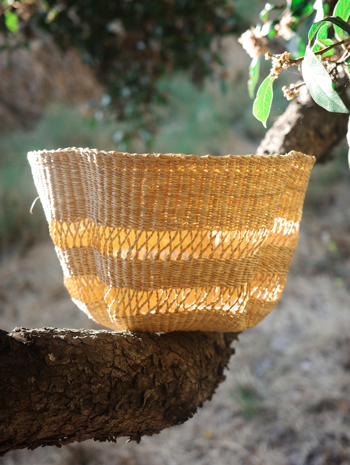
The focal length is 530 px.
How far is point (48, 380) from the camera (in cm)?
47.8
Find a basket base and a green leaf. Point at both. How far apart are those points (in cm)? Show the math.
Basket base: pixel (181, 319), depth ≈ 54.8 cm
Green leaf: pixel (264, 100), depth ≈ 50.9 cm
Difference in the image plane ≈ 23.2 cm
Depth difference = 54.8 - 50.9 = 3.9 cm
Distance = √(difference in the image plane² + depth difference²) = √(23.2² + 3.9²) = 23.5 cm
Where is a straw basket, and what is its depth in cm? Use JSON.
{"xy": [172, 234], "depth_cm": 49.7}
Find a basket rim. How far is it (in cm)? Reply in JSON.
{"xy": [160, 156], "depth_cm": 46.8}
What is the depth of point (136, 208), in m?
0.488
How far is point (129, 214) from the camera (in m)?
0.492
